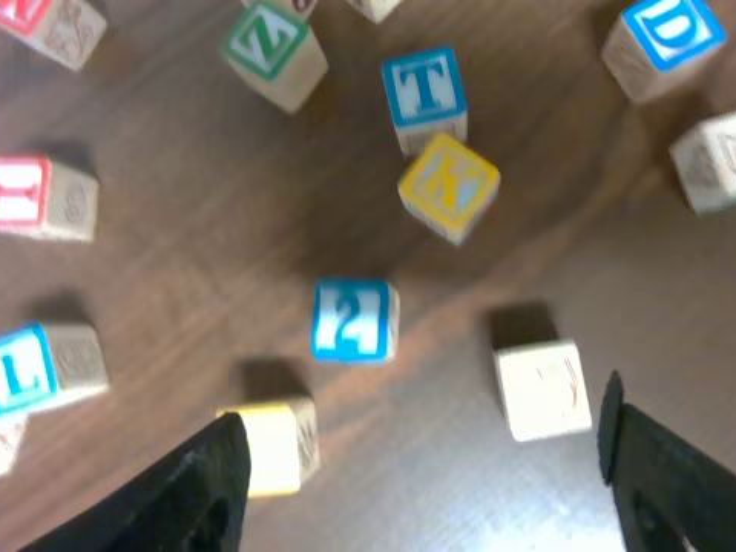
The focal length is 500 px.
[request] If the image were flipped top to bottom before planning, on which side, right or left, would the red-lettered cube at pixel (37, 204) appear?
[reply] Left
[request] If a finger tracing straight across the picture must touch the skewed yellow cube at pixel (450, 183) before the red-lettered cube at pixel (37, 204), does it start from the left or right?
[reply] Right
